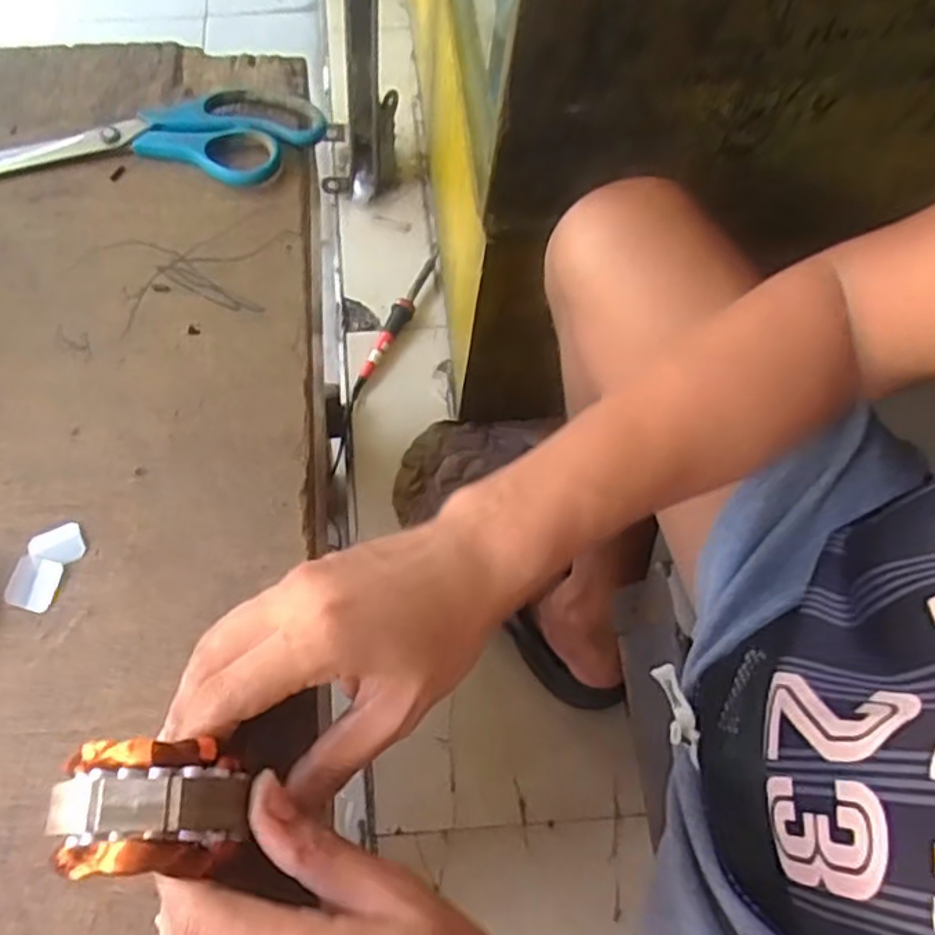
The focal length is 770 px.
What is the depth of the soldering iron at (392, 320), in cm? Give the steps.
Opposite edges: (438, 260), (347, 397)
Actual size parallel to the image plane ≈ 21.1 cm
Size in pixels = √((438 - 347)² + (397 - 260)²) = 164 px
Distance = focal length × actual size / size in pixels = 770 × 21.1 / 164 = 99.1 cm
